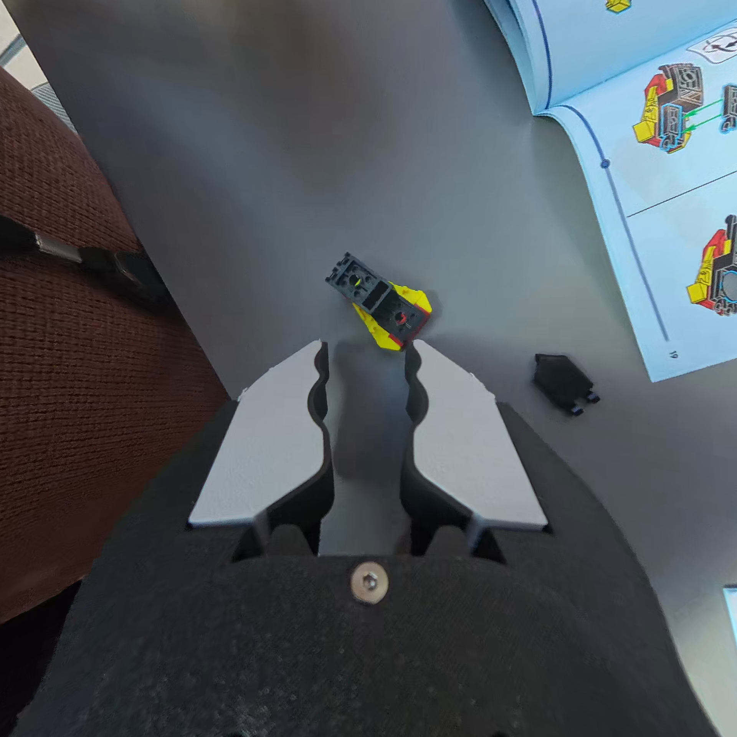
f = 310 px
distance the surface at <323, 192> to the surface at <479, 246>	3.3 inches
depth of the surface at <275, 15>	6.7 inches
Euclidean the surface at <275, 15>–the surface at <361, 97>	2.9 inches
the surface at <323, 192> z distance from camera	6.3 inches
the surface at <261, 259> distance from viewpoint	6.5 inches
